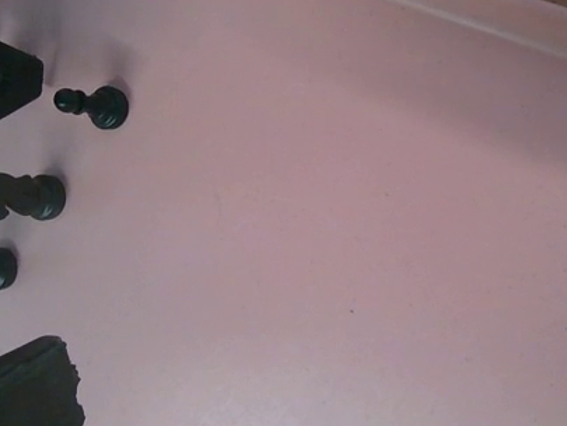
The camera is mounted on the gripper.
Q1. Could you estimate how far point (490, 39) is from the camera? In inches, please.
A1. 5.5

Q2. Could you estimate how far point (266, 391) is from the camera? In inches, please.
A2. 7.0

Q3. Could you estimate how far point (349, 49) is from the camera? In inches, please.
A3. 6.3

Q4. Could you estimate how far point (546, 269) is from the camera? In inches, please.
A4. 5.3

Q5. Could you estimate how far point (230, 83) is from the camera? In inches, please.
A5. 7.1

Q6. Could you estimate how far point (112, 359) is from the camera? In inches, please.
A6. 8.3

